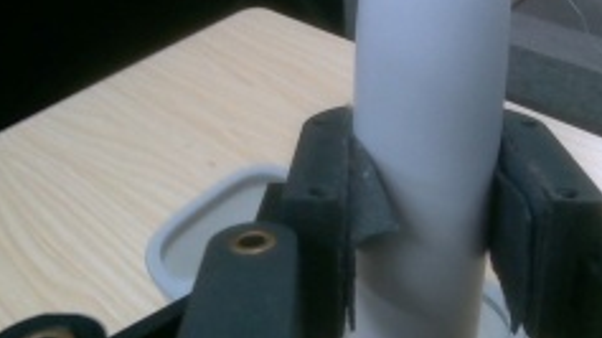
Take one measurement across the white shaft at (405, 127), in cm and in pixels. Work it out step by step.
Actual size ~ 2.3 cm
Opposite edges: (354, 125), (498, 133)
Size in pixels = sqrt((498 - 354)**2 + (133 - 125)**2) = 144 px
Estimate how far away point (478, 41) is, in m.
0.08
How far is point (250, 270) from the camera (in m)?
0.06
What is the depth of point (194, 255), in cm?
23.8
